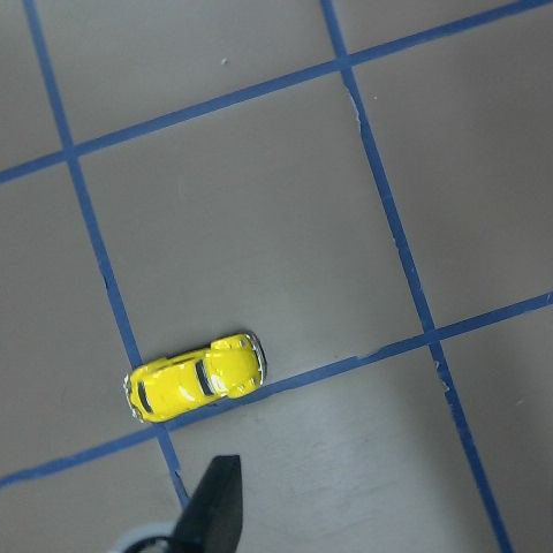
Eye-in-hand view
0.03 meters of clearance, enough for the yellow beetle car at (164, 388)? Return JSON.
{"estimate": false}
